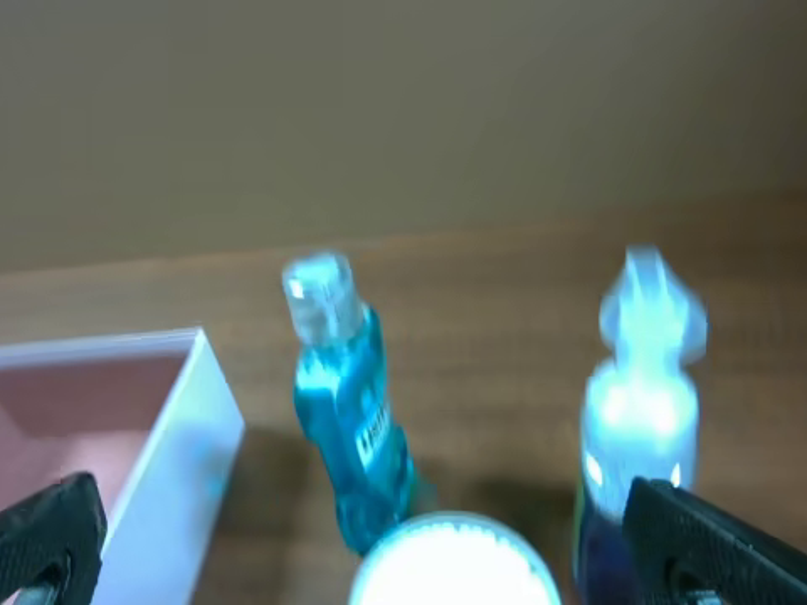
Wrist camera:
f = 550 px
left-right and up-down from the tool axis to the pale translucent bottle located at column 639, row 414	right by 95 mm / down by 49 mm
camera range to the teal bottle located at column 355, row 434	259 mm
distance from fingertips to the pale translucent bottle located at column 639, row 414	141 mm
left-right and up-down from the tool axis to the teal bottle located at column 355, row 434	left by 12 mm / down by 94 mm
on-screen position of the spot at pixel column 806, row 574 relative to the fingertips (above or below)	below
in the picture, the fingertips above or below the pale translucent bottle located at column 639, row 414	below
